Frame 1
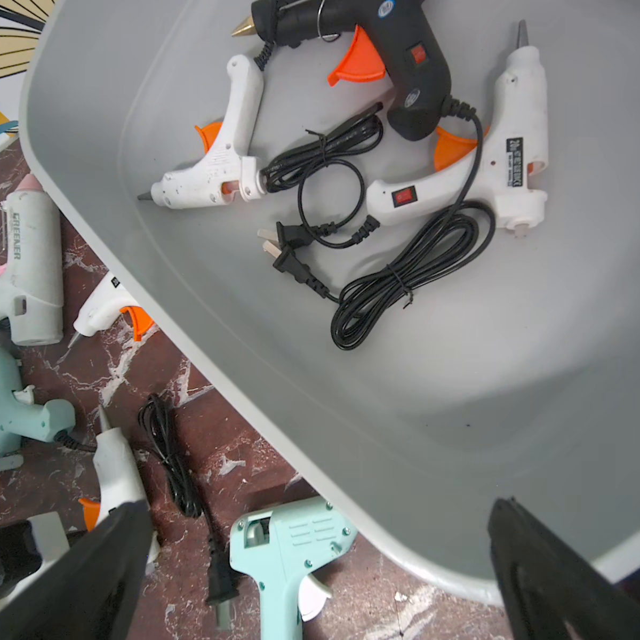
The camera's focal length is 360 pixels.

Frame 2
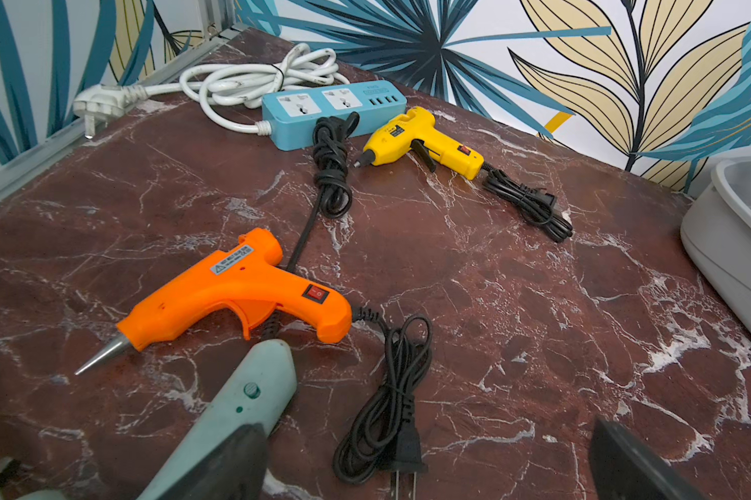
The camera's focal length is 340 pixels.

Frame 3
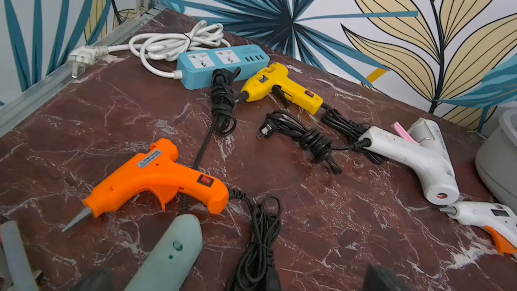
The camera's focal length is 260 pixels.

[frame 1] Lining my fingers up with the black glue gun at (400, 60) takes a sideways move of two inches right.
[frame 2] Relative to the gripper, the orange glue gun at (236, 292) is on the left.
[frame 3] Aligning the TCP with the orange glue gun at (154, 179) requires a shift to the left.
